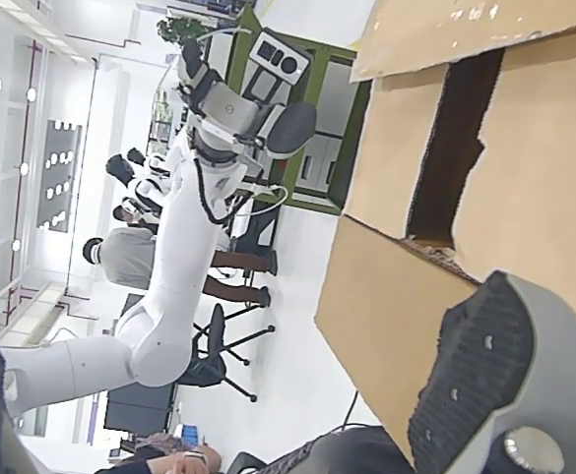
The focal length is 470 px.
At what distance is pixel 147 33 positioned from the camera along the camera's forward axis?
631.7cm

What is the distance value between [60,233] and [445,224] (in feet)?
23.154

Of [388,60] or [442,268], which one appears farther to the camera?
[388,60]

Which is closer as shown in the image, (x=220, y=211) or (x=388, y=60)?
(x=388, y=60)

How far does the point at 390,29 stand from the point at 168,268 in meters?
0.411

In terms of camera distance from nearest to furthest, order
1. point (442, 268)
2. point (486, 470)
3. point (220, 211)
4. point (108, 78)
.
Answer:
point (486, 470), point (442, 268), point (220, 211), point (108, 78)

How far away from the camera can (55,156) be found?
21.101 ft

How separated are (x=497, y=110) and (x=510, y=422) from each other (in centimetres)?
24.6

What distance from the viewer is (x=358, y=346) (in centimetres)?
40.0

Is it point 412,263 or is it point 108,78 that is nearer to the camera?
point 412,263

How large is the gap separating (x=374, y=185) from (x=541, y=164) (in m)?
0.184

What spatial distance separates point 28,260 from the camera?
21.258 feet

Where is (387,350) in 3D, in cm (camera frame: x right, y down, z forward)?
(7.2, 8.5, 35.8)

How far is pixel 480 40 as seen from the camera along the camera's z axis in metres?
0.280

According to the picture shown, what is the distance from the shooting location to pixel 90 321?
6.658 m

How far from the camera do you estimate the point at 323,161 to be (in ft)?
7.752

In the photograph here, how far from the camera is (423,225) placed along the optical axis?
1.212 ft

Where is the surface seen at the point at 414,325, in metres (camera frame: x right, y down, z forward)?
(0.084, 0.061, 0.330)

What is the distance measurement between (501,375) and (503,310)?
1.3 centimetres

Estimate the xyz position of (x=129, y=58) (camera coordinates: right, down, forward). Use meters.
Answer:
(-2.210, -2.470, 6.371)

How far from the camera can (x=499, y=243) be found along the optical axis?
26.3cm

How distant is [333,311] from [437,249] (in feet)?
0.488

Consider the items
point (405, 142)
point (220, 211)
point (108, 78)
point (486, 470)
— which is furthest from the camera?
point (108, 78)
